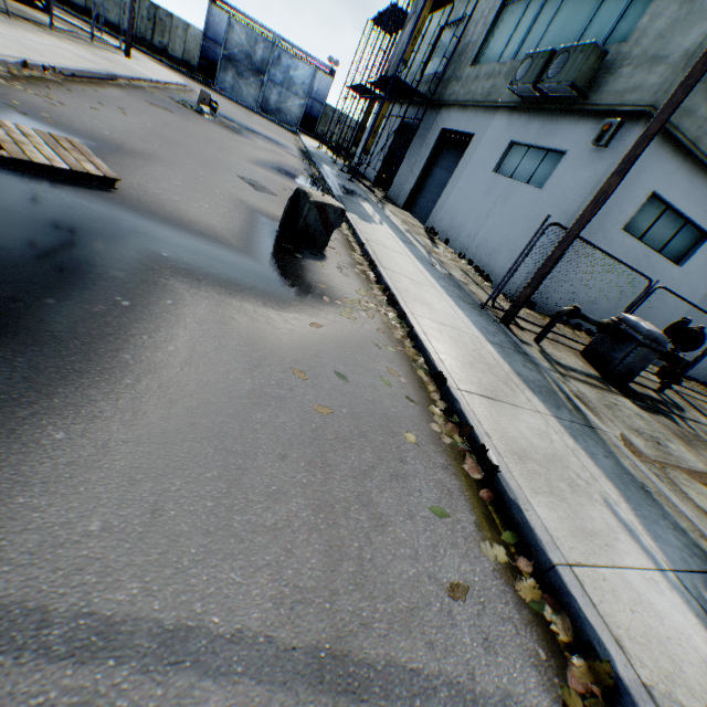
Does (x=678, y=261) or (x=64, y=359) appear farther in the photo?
(x=678, y=261)

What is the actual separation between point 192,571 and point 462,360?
402cm

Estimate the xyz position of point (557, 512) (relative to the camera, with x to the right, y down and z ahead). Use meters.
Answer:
(1.74, 1.35, 3.01)

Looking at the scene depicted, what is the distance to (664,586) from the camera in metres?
2.85

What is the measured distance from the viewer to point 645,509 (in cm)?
375

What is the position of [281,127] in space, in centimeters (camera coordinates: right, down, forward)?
(-649, -2026, 3170)

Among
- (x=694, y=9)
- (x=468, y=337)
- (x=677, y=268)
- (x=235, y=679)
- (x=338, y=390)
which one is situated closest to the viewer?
(x=235, y=679)

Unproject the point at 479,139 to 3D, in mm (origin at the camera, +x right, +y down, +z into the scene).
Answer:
(4875, -8239, 13625)

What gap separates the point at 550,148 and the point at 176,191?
33.7 feet

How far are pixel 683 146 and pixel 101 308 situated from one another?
39.8 ft

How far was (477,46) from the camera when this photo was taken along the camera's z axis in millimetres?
15445

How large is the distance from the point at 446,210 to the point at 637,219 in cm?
665

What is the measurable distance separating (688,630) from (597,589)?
80cm

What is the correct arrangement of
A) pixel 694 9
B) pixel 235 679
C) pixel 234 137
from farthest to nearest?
pixel 234 137 > pixel 694 9 > pixel 235 679

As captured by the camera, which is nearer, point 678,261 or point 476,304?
point 476,304

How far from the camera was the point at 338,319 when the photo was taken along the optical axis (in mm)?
4637

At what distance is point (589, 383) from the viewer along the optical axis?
271 inches

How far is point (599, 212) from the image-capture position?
29.6 feet

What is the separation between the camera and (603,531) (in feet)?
10.1

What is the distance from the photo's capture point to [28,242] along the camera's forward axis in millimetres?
3086

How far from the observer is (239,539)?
1883mm

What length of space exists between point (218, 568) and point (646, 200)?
12292mm

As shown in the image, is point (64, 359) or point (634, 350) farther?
point (634, 350)
